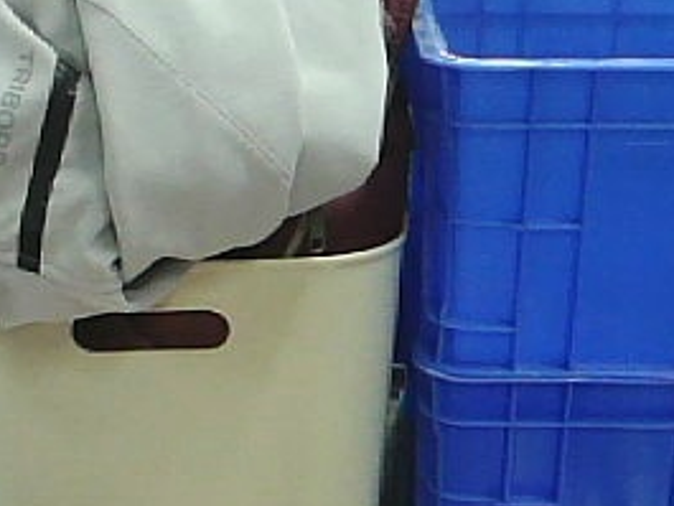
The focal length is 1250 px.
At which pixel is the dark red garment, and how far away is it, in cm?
(375, 217), 64.1 cm
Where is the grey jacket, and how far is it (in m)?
(123, 57), 0.484 m
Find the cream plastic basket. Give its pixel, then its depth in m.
(242, 484), 0.663 m
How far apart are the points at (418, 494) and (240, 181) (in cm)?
25.9
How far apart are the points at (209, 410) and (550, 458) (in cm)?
18.5
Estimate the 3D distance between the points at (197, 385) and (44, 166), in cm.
16.5
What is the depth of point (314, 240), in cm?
61.4
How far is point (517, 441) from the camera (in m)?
0.665
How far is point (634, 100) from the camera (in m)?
0.591
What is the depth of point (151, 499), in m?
0.661
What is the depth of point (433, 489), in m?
0.702
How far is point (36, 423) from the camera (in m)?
0.634
